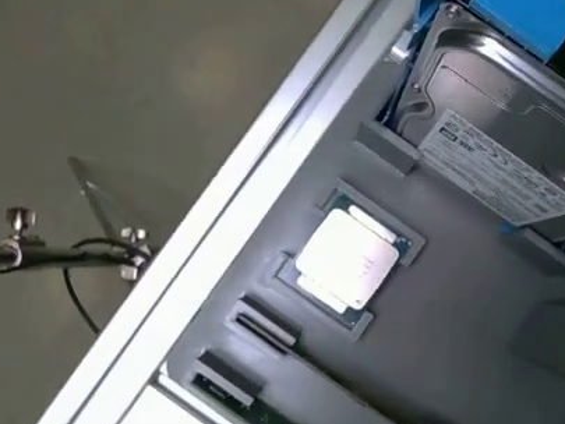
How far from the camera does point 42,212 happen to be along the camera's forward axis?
48.03 inches

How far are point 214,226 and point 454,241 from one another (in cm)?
13.1

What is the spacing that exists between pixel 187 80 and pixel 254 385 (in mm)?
1031

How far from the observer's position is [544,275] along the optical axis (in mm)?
279

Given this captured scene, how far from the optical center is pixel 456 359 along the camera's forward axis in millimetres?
278

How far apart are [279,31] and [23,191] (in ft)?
2.126

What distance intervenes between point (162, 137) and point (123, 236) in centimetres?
46.3

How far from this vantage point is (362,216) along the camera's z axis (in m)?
0.279

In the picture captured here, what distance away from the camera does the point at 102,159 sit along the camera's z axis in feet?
4.005

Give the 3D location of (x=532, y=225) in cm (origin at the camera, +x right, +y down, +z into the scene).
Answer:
(11.5, 0.6, 24.4)

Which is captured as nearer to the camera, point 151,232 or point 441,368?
point 441,368

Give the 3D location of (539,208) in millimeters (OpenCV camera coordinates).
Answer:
(106, -2, 219)

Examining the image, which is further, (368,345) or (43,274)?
(43,274)

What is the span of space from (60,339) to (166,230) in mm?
318

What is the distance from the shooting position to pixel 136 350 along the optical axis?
30.4 centimetres

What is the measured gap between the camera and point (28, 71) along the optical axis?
126.7 cm

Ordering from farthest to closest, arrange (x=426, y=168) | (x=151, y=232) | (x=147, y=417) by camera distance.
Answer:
(x=151, y=232) > (x=147, y=417) > (x=426, y=168)

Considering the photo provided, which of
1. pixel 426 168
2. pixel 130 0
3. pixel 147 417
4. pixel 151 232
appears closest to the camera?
pixel 426 168

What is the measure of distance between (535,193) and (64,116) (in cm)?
119.4

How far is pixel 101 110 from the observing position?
4.059 ft

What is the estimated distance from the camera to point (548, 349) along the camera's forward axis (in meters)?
0.232

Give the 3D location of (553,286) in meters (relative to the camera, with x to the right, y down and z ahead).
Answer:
(0.144, 0.039, 0.278)

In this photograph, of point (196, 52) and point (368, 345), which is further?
point (196, 52)
